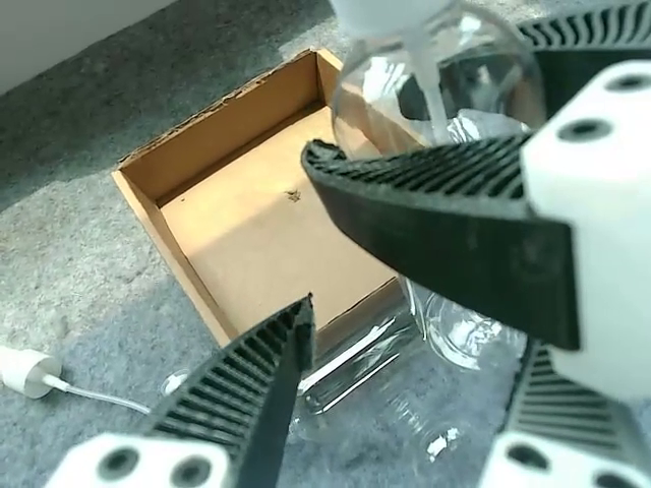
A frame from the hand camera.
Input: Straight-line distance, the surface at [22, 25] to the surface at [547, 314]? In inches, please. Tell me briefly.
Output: The surface at [22, 25] and the surface at [547, 314] sit about 16 inches from each other.
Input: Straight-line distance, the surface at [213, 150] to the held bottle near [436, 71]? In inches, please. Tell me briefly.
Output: The surface at [213, 150] and the held bottle near [436, 71] sit about 9 inches from each other.
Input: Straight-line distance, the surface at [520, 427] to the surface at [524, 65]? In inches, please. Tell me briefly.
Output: The surface at [520, 427] and the surface at [524, 65] sit about 3 inches from each other.
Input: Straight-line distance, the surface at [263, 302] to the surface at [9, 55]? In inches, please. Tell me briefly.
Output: The surface at [263, 302] and the surface at [9, 55] sit about 11 inches from each other.
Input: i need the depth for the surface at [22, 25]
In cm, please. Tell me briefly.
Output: Measured from the camera, the surface at [22, 25] is 34 centimeters away.
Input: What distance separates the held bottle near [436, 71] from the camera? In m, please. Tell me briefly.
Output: The held bottle near [436, 71] lies at roughly 0.08 meters from the camera.
